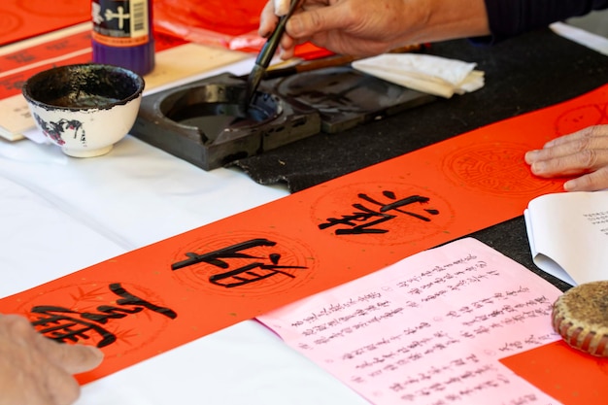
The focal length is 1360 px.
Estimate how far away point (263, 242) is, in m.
1.198
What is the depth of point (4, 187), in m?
1.273
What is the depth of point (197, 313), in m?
1.102
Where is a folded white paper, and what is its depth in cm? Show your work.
Pixel: (423, 73)
Opposite edges: (353, 62), (483, 82)
Apparent span = √((483 − 353)² + (82 − 62)²) = 132 px
Physical span ≈ 14.8 cm
Depth = focal length × physical span / apparent span = 1360 × 14.8 / 132 = 152.5 cm
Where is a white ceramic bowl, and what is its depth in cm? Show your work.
Pixel: (84, 106)
Opposite edges: (29, 106), (139, 105)
Apparent span = √((139 − 29)² + (106 − 105)²) = 110 px
Physical span ≈ 10.7 cm
Depth = focal length × physical span / apparent span = 1360 × 10.7 / 110 = 132.3 cm
